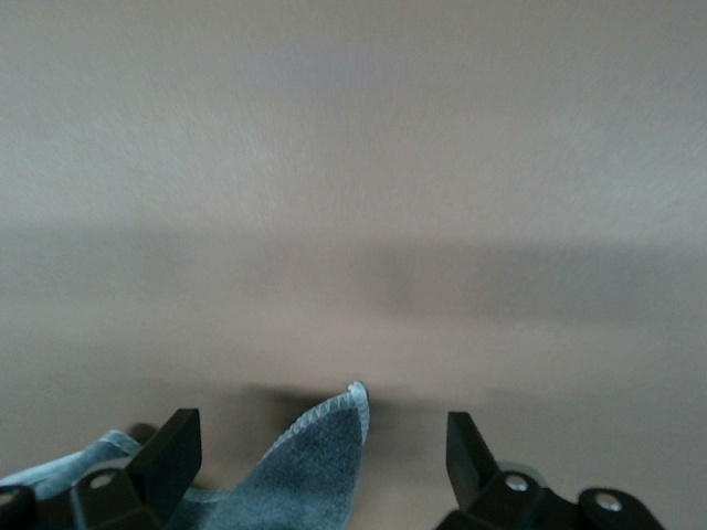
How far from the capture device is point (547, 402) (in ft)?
0.569

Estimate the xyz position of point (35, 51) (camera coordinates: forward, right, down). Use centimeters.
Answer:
(16.6, -12.5, -8.4)

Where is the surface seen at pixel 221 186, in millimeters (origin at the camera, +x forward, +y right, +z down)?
(169, -53, -32)

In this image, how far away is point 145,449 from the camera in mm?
121

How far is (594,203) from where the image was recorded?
0.164 m

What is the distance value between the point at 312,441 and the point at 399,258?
0.079m

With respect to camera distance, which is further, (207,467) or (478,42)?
(207,467)

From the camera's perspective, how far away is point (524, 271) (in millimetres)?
168

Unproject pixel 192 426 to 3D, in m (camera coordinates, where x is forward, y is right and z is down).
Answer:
(0.143, -0.055, 0.054)

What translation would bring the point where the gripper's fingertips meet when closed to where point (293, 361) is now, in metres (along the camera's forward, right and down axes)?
(0.012, -0.015, -0.021)

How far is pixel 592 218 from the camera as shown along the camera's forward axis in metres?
0.164

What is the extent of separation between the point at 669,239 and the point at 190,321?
0.634 ft

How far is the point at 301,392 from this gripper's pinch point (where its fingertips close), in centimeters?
2.0

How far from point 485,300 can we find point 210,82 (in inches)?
5.41

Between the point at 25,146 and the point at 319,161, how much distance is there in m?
0.119

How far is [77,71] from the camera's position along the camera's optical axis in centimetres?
16.6

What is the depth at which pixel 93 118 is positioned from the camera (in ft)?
0.550

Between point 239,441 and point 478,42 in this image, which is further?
point 239,441

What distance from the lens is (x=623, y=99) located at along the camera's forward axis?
15.9 centimetres

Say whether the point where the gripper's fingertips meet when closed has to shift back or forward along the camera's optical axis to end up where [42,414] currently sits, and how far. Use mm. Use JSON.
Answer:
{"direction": "forward", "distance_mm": 19}

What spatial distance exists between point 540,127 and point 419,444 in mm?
136

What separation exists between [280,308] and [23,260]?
109 mm

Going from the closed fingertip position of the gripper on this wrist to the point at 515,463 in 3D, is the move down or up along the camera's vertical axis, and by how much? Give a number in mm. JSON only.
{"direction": "down", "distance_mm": 22}

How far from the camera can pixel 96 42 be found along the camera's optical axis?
16.4cm
